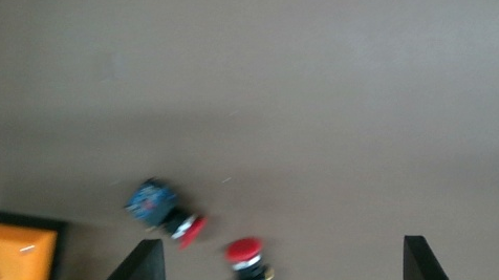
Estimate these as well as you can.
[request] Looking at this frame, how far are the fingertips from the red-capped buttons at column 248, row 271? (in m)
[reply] It's 0.304 m.
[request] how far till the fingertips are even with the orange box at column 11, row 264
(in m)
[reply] That'd be 0.197 m.
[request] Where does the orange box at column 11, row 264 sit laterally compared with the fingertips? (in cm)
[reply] 26.7 cm left, roughly.
